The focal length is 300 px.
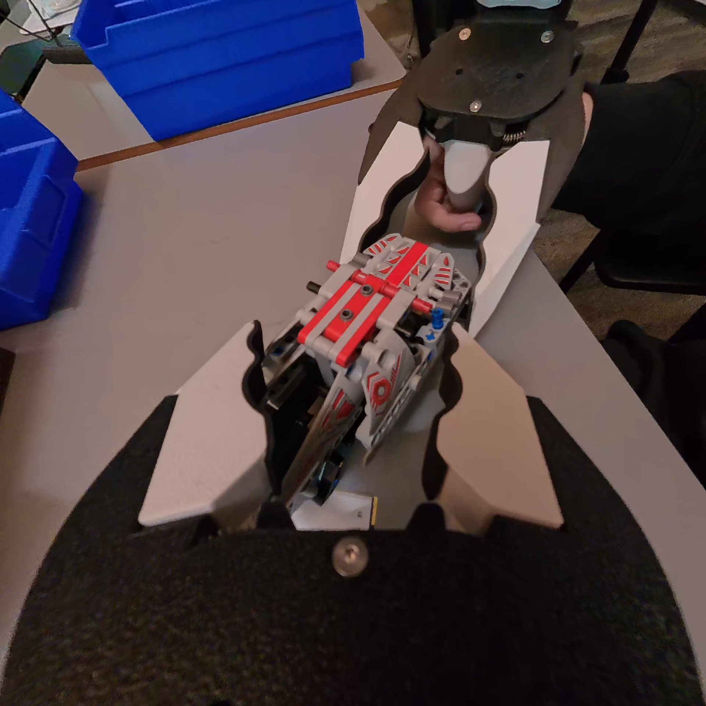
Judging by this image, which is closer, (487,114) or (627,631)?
(627,631)

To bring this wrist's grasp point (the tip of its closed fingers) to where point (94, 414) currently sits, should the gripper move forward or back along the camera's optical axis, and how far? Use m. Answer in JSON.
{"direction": "forward", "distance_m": 0.069}

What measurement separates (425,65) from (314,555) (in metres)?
0.227

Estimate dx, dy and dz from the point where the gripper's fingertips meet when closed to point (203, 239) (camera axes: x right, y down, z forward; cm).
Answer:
(-14.7, -9.7, 13.9)

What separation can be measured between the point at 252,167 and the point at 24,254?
223mm

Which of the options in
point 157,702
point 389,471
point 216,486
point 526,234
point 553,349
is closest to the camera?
point 157,702

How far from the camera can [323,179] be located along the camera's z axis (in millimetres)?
312

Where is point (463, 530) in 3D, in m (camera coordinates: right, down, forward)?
(0.026, 0.042, 0.069)

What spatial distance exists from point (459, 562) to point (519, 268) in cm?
24.3

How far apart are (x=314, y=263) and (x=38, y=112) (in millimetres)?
572

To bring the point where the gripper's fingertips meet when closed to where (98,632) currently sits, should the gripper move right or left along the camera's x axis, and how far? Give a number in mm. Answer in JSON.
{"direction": "left", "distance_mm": 38}

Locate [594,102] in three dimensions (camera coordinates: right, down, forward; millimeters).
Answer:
(159, -164, 195)

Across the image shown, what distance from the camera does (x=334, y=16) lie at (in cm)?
32.4

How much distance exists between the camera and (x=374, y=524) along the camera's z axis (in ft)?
0.562

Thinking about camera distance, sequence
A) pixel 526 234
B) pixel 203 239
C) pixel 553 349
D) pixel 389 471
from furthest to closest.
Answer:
1. pixel 203 239
2. pixel 553 349
3. pixel 389 471
4. pixel 526 234

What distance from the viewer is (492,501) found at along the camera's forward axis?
62 mm

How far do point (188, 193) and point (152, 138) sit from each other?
146 mm

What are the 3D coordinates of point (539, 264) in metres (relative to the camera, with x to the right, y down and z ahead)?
(0.149, -0.071, 0.236)

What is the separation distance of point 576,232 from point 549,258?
180mm

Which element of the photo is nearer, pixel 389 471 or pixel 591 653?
pixel 591 653

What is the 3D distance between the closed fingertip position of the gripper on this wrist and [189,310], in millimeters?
176

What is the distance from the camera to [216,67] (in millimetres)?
333

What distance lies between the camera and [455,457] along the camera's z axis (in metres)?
0.071

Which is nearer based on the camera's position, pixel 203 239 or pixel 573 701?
pixel 573 701

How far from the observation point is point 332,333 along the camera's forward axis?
124 millimetres

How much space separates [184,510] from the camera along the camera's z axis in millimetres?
60

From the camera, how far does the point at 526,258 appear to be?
0.241 metres
